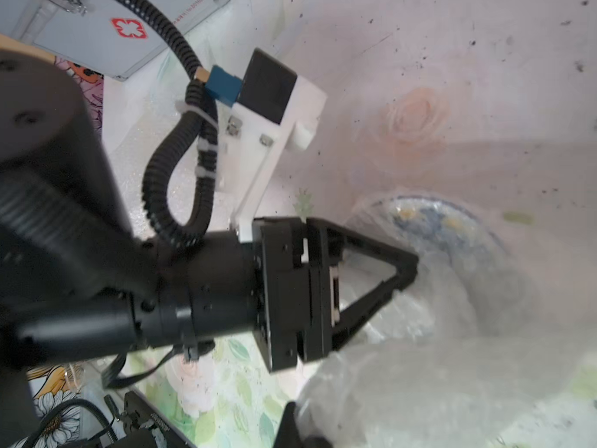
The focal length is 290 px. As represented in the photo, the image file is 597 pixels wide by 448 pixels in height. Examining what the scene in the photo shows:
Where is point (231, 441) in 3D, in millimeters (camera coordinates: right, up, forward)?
(-80, -242, 333)

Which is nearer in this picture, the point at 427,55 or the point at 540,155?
the point at 540,155

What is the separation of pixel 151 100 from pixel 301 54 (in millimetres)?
261

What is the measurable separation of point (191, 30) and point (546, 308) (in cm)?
43.1

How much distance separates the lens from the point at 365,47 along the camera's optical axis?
0.24m

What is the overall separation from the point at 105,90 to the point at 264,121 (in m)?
0.51

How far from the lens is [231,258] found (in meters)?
0.15

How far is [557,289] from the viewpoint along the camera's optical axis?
16.5cm

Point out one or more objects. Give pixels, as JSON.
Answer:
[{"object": "covered bowl", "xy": [445, 233]}, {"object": "bubble wrap", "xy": [411, 395]}]

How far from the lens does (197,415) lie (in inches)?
14.72

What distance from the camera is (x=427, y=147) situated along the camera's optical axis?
210 mm

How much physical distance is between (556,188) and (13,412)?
0.28 m

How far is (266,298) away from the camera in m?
0.14

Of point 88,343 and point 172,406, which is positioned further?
point 172,406

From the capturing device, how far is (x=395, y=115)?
22.4 centimetres

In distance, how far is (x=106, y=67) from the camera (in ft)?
1.38

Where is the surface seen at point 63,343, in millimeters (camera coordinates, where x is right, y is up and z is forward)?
(-105, -50, 129)

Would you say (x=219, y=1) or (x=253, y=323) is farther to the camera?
(x=219, y=1)
